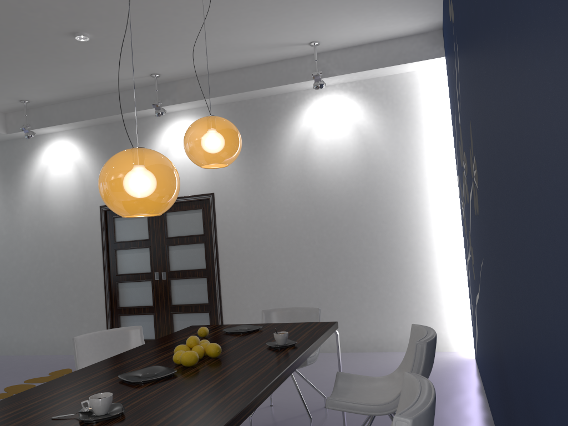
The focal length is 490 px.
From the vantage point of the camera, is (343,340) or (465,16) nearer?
(465,16)

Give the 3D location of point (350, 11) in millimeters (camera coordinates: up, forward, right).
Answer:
(1926, 4711, 635)

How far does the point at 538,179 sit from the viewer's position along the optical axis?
3.95 feet

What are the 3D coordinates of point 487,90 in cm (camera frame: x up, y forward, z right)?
(50, 201, 83)

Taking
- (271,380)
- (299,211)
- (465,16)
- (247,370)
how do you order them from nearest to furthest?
(271,380) < (247,370) < (465,16) < (299,211)

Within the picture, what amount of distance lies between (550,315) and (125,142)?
21.0 feet

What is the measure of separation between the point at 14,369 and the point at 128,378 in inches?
200

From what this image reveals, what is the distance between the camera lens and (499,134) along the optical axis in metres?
1.80

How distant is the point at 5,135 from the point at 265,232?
163 inches

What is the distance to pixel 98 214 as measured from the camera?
6897 millimetres

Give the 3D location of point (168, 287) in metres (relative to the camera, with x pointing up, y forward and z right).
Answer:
(-0.99, 6.55, -1.53)

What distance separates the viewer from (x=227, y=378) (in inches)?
85.2

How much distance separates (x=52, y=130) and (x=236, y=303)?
364 centimetres

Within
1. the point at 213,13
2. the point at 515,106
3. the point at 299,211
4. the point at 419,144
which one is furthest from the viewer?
the point at 299,211

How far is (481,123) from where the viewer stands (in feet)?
7.72

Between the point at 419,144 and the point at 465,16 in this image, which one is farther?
the point at 419,144

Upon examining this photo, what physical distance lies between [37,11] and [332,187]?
3.49 meters

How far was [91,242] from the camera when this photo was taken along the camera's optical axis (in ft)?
22.7

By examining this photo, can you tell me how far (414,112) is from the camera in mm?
5653

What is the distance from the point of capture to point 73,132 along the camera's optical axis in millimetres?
7066

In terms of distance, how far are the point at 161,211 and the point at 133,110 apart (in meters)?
4.65

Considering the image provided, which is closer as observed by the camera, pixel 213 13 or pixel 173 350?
pixel 173 350

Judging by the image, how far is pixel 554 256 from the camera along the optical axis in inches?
43.8
